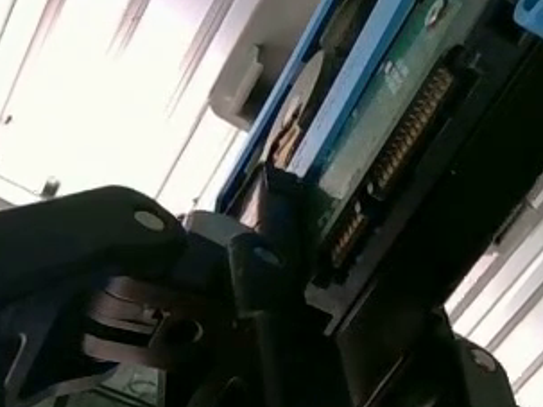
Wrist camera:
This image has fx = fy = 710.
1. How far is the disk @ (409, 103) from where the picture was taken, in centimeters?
approximately 12.2 centimeters
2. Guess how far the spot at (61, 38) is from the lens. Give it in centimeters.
approximately 42.0 centimeters
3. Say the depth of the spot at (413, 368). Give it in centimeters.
approximately 12.6 centimeters
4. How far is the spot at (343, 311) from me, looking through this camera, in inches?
approximately 4.8 inches
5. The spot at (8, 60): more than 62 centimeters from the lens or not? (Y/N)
N
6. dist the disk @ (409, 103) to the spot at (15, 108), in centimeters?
approximately 36.2 centimeters
